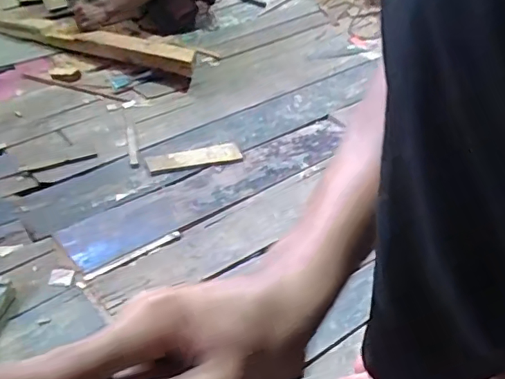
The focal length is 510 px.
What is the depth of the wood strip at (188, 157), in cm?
161.2
